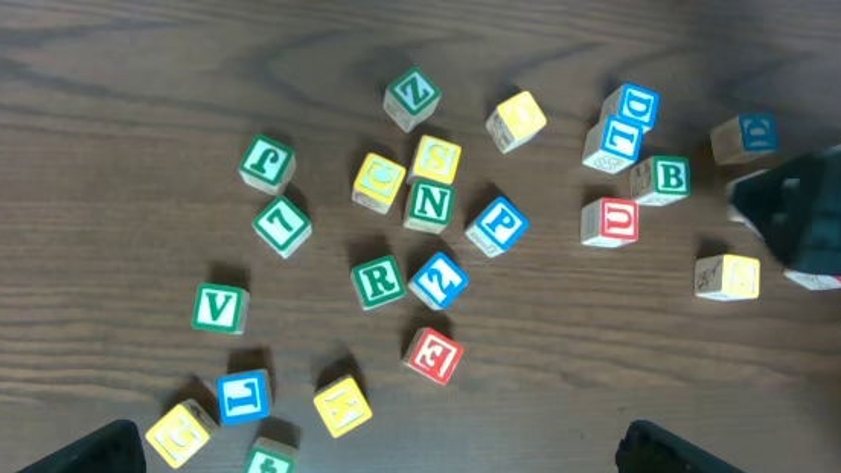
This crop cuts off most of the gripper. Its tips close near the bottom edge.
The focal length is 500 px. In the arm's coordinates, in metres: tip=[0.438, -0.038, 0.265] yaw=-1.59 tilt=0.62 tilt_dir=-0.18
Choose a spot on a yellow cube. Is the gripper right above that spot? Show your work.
Yellow cube: at (340, 403)
Going straight down, the gripper lands at: (332, 381)
Error right in the picture: about 0.006 m
Error up in the picture: about -0.014 m
Picture right, in the arm's axes = (cos(yaw), sin(yaw)) = (cos(-1.59), sin(-1.59)) = (-0.019, -1.000)
Picture up, in the arm's axes = (-sin(yaw), cos(yaw)) = (1.000, -0.019)
Move = error right * picture right + error up * picture up = 0.006 * (-0.019, -1.000) + (-0.014) * (1.000, -0.019) = (-0.014, -0.006) m
Target = tip + move = (0.438, -0.038) + (-0.014, -0.006) = (0.424, -0.044) m
Distance to move = sqrt((-0.014)^2 + (-0.006)^2) = 0.015 m
Lined up (within 0.02 m)? 0.015 < 0.02, so yes
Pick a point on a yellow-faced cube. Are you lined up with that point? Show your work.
Yellow-faced cube: at (378, 182)
Going straight down, the gripper lands at: (332, 381)
Error right in the picture: about 0.029 m
Error up in the picture: about 0.139 m
Picture right, in the arm's axes = (cos(yaw), sin(yaw)) = (cos(-1.59), sin(-1.59)) = (-0.019, -1.000)
Picture up, in the arm's axes = (-sin(yaw), cos(yaw)) = (1.000, -0.019)
Move = error right * picture right + error up * picture up = 0.029 * (-0.019, -1.000) + 0.139 * (1.000, -0.019) = (0.138, -0.032) m
Target = tip + move = (0.438, -0.038) + (0.138, -0.032) = (0.576, -0.070) m
Distance to move = sqrt(0.138^2 + (-0.032)^2) = 0.142 m
Lined up (within 0.02 m)? 0.142 >= 0.02, so no
